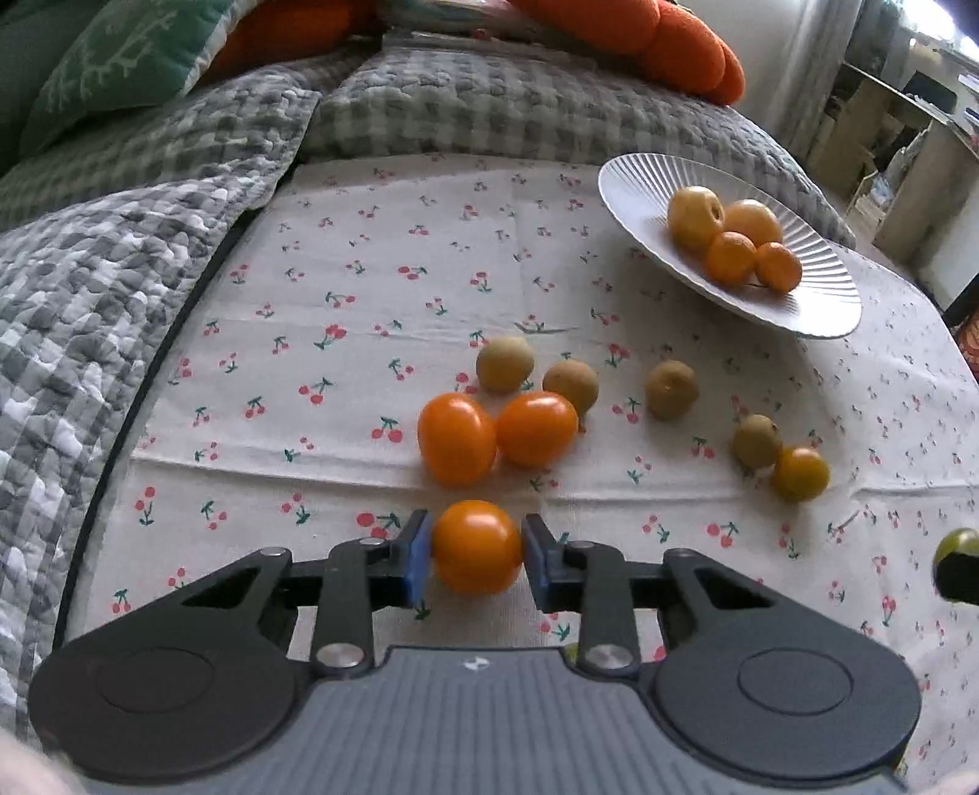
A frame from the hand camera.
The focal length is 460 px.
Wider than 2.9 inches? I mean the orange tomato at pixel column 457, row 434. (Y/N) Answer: N
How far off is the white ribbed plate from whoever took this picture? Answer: 11.6 inches
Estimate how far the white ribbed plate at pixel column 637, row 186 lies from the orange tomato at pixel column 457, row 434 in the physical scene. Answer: 9.9 inches
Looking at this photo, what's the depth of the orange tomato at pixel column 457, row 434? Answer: 6.9 inches
